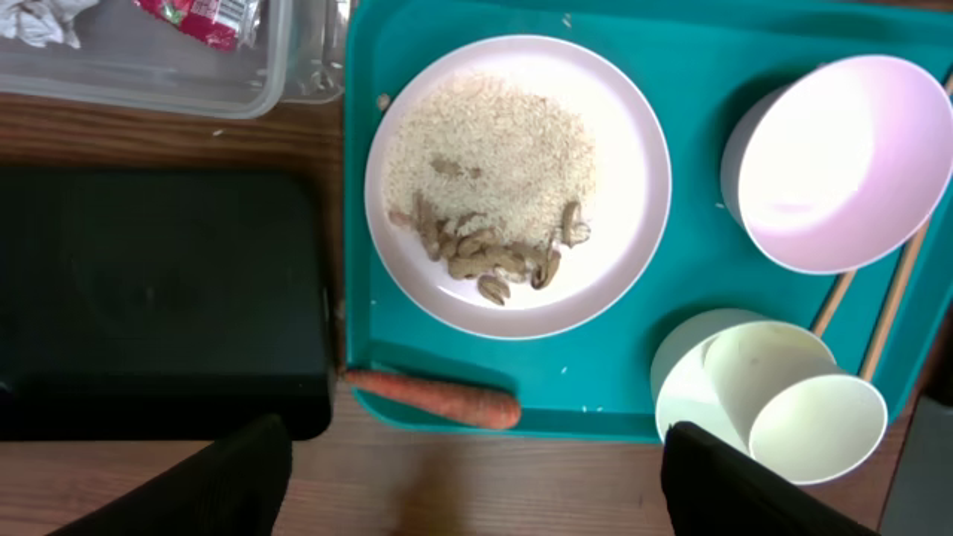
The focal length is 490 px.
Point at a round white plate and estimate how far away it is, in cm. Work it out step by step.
Pixel: (544, 64)
Edges: (365, 186), (670, 186)
Apparent size = 670 - 365 = 305 px
Actual size ≈ 18.5 cm
Depth = focal length * actual size / apparent size = 490 * 18.5 / 305 = 29.7 cm
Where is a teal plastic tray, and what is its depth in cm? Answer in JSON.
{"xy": [706, 52], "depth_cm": 28.5}
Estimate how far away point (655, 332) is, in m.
0.35
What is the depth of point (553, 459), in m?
0.39
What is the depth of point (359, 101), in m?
0.28
